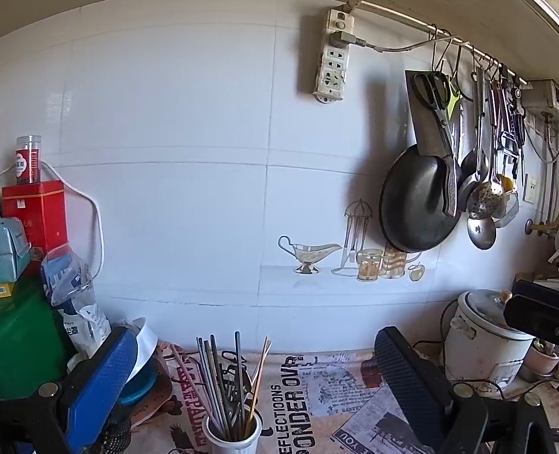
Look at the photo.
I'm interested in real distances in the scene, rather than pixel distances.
> What is the distance between the point at <269, 221> and the point at <429, 199>, measured point to point?
32.2 centimetres
> Depth estimate for the point at <260, 282>, please.
58.1 centimetres
> Please tell me the depth of the point at <429, 199> as seen from the camera.
50.8 centimetres
